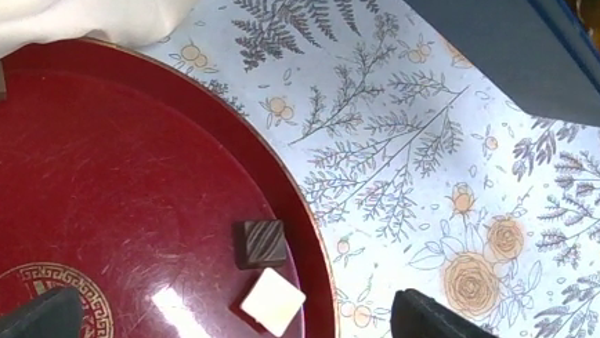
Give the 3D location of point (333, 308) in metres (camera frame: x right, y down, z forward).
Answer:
(0.017, 0.074, 0.313)

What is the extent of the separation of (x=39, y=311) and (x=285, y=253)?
211 millimetres

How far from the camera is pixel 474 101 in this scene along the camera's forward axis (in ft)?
1.360

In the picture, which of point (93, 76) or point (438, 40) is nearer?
point (93, 76)

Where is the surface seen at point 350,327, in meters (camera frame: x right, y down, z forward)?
(0.028, 0.092, 0.341)

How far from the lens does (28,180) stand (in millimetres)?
296

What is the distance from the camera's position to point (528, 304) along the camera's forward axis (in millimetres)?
386

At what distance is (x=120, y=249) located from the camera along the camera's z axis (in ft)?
0.996

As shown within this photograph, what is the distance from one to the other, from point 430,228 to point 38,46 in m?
0.249

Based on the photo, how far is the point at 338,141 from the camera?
37.1 centimetres

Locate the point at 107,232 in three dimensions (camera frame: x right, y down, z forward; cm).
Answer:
(-10.2, 3.3, 30.3)

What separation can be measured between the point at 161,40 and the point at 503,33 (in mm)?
192

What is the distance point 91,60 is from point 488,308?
0.277 meters

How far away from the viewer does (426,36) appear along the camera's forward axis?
0.415m

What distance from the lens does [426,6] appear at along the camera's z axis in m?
0.238

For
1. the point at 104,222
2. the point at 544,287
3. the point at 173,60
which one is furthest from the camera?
the point at 544,287

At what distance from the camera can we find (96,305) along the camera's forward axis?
0.957 ft

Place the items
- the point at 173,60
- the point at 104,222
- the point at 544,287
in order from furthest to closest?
1. the point at 544,287
2. the point at 173,60
3. the point at 104,222

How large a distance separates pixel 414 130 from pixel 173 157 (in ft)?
0.517

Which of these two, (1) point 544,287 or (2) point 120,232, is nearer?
(2) point 120,232

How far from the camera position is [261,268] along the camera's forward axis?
12.77 inches

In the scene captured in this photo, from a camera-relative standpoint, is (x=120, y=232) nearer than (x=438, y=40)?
Yes
